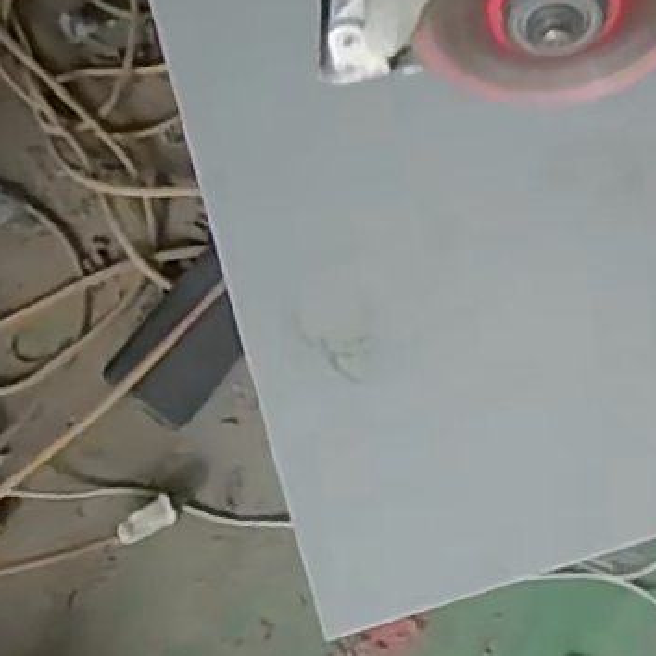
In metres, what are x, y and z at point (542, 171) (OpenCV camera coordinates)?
(0.097, -0.071, 0.484)

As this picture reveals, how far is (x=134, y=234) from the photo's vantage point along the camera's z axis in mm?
896

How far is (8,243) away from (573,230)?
566 millimetres

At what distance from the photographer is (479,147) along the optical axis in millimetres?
487

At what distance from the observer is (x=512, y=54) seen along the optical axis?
0.377 metres

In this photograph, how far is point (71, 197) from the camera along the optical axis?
3.012ft

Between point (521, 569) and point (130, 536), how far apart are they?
43.5 cm

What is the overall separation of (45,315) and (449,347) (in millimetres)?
502

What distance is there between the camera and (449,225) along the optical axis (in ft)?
1.578

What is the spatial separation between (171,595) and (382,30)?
1.852 feet

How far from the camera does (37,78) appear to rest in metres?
0.941

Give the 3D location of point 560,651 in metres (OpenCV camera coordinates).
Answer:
(0.176, 0.245, 0.793)

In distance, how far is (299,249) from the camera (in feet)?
1.556

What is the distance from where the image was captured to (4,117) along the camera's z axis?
0.942m

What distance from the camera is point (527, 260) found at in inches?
18.77

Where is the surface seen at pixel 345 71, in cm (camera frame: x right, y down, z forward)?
(0.8, -9.3, 39.8)
